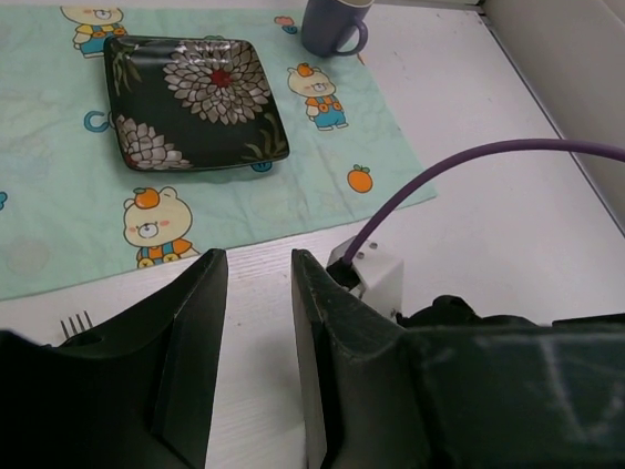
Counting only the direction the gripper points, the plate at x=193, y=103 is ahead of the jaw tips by 34.6cm.
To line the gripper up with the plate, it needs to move 9.0cm to the left.
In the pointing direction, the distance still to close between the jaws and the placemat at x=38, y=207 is 18.3cm.
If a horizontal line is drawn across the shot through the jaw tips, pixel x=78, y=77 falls above it.
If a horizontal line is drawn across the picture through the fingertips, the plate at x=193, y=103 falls above it.
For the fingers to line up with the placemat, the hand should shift 22.1cm to the left.
